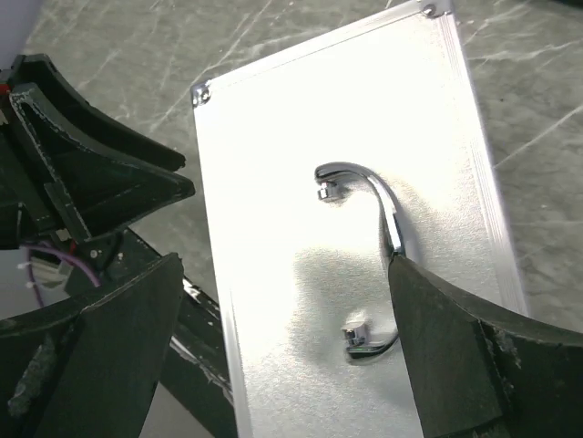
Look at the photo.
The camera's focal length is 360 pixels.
- camera range to the surface at [199, 395]: 0.394 metres.
- the surface at [436, 338] range from camera: 0.098 metres.
- measured distance the surface at [436, 338] to the surface at [48, 109]: 0.223 metres.
- distance from the surface at [120, 126] to the surface at [444, 401]: 0.276 metres.
- nearest to cam (the surface at [444, 401]|the surface at [48, 109]): The surface at [444, 401].
- the surface at [360, 15]–the surface at [536, 99] distance: 0.183 metres.
- camera depth of the surface at [536, 99]: 0.295 metres.
